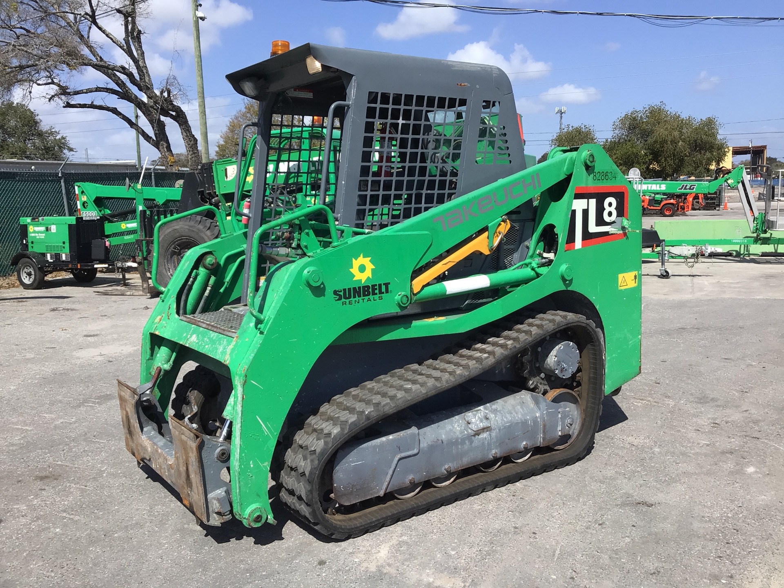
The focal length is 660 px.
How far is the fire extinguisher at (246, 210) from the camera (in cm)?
783.2
